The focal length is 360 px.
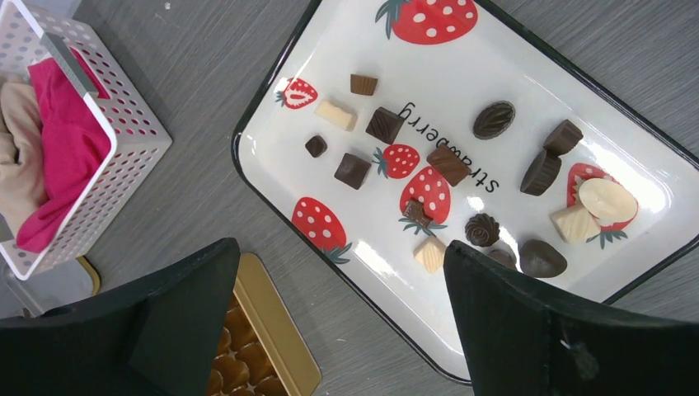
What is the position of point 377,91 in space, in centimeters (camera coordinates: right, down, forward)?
(3.0, -10.1, 32.6)

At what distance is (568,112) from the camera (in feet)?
0.897

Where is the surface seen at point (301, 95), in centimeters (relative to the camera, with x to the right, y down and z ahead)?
(-4.4, -10.7, 35.4)

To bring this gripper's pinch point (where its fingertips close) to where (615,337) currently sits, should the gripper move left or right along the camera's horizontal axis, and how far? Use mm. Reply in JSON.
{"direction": "right", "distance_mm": 45}

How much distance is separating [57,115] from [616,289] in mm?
571

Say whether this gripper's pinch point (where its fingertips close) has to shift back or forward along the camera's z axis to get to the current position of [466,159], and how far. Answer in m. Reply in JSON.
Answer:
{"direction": "forward", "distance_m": 0.160}

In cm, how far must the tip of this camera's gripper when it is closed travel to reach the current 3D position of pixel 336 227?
22.0

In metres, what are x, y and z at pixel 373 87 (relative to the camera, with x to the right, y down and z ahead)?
(0.026, -0.103, 0.319)

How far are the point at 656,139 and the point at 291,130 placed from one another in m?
0.301

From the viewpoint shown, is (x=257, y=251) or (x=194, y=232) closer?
(x=257, y=251)

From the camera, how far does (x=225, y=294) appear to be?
13.5 centimetres

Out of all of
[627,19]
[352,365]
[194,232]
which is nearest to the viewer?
[627,19]

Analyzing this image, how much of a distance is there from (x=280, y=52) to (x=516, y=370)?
1.099ft

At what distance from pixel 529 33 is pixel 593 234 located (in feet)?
0.529

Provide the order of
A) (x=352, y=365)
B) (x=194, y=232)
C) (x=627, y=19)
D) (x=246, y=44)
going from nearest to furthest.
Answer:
(x=627, y=19) → (x=246, y=44) → (x=352, y=365) → (x=194, y=232)

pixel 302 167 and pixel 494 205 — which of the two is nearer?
pixel 494 205

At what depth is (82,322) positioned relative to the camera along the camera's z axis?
6.4cm

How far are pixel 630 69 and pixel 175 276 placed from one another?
0.322 m

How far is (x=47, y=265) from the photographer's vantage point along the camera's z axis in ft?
1.545

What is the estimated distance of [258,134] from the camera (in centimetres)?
37.9

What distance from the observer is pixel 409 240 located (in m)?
0.342

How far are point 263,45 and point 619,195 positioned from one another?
1.117ft

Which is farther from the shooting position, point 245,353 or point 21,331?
point 245,353

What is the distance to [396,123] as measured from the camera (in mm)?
314

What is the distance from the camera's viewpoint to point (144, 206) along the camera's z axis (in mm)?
474

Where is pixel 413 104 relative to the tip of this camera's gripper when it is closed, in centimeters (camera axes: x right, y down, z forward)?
(6.4, -10.5, 16.7)

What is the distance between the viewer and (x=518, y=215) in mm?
301
